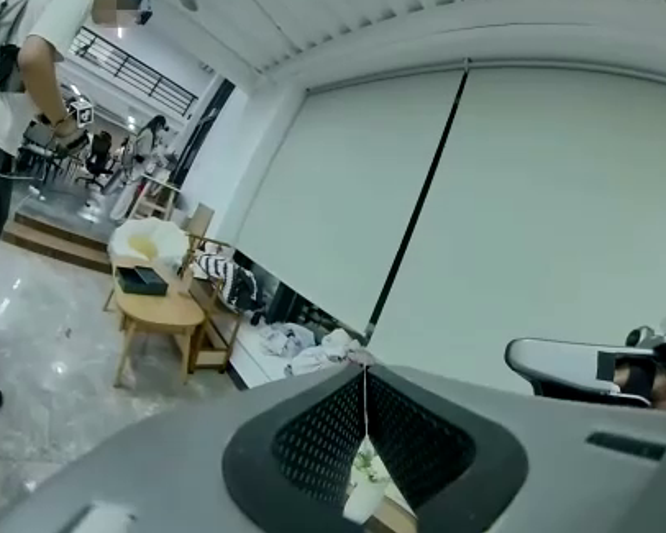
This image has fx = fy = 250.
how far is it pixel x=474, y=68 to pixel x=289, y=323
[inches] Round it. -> Around 88in.
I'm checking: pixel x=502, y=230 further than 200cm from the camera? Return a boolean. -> False
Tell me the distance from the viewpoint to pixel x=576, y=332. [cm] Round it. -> I'd say 69cm.
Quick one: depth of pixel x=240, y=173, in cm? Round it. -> Roughly 238cm from the viewpoint.
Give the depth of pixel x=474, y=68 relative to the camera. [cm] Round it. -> Maybe 119cm.
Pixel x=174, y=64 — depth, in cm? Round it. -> The depth is 396cm.
